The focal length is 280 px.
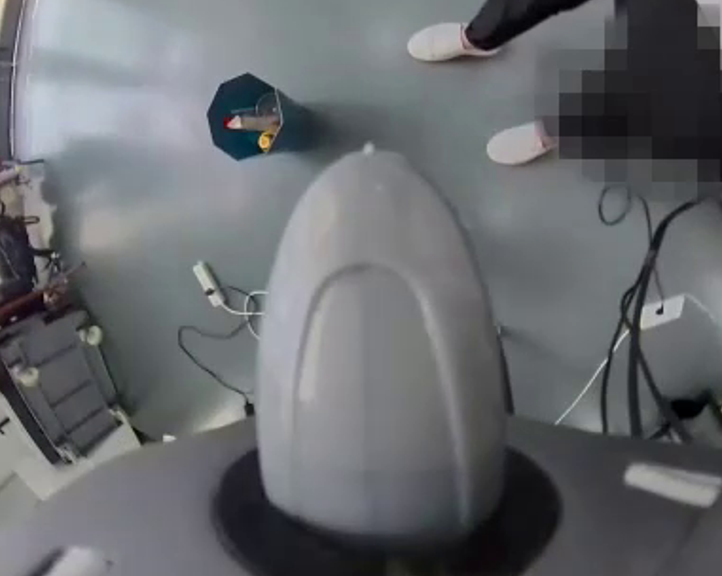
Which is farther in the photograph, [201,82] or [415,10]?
[201,82]

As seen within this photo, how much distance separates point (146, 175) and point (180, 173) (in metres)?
0.208

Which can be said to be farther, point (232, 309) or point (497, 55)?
point (232, 309)

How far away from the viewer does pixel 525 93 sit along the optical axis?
0.693m

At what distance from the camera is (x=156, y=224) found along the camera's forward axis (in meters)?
1.105

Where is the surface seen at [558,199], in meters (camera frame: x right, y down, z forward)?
(0.663, -0.284, 0.812)

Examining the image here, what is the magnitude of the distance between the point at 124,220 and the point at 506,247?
1.680 meters

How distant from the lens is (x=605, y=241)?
834 mm

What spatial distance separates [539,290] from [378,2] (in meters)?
1.133

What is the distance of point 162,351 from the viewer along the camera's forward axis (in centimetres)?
144.8

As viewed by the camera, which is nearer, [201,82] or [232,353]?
[201,82]

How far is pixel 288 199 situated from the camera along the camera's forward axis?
0.961m

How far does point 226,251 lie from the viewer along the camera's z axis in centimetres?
109.2

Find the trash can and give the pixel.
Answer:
(252, 118)

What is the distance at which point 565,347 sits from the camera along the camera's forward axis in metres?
1.031

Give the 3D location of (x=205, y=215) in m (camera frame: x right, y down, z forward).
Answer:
(-0.628, -0.284, 1.043)

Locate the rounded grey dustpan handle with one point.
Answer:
(370, 340)

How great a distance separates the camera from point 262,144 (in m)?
0.653

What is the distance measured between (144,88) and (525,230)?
1.595m
